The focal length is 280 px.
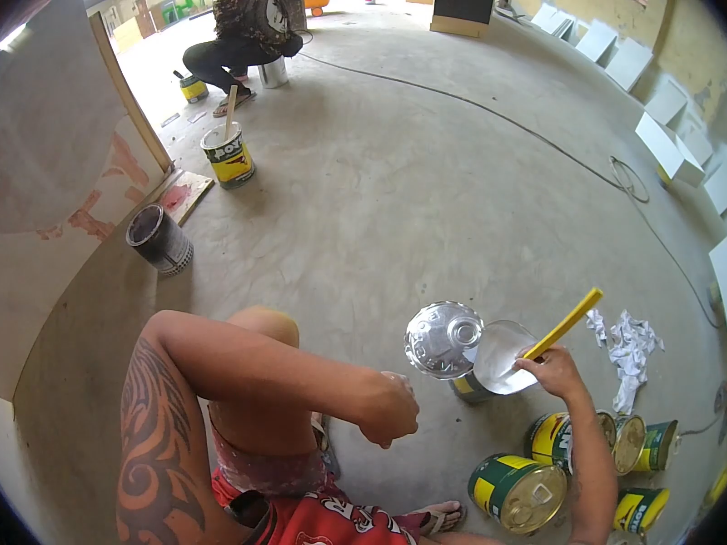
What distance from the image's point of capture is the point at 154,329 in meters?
0.220

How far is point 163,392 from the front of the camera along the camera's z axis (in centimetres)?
18.0

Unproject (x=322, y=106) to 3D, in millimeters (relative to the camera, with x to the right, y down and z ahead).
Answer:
(-203, -818, 1188)

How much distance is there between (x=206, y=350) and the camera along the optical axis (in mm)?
224

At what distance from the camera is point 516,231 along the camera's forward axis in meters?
0.836

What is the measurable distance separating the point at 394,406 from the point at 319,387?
7.8 cm

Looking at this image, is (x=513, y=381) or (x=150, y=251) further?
(x=150, y=251)

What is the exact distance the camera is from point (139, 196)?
908mm

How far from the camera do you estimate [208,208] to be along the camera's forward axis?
2.965ft

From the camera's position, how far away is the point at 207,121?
47.11 inches

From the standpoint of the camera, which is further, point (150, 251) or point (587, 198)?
point (587, 198)

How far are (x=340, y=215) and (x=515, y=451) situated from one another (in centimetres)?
87.4

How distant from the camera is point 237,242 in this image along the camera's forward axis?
841 millimetres

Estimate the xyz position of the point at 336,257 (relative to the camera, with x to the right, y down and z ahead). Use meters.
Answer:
(-0.080, -0.045, 0.811)

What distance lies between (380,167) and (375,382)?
87.3cm

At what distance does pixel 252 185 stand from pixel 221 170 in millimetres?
137

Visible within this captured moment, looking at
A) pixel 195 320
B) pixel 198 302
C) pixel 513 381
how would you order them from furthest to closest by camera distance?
pixel 198 302
pixel 513 381
pixel 195 320

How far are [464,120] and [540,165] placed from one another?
1.389 feet

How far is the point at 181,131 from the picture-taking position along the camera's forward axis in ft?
3.865

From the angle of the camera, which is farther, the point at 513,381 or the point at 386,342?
the point at 386,342

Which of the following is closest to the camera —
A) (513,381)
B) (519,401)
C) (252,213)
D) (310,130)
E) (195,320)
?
(195,320)

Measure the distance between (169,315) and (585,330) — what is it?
3.390ft

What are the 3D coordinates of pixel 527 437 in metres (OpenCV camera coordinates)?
(0.426, 0.438, 0.539)
